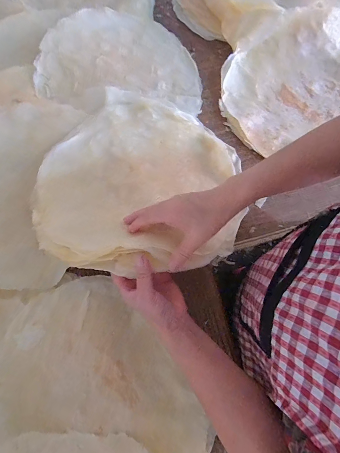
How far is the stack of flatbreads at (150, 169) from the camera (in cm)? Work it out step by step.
Opposite edges: (32, 210), (247, 210)
Actual size ≈ 35.4 cm
Size in the image = 247 − 32 = 215 px
Focal length ≈ 260 px
Depth = focal length × actual size / size in the image = 260 × 35.4 / 215 = 42.8 cm
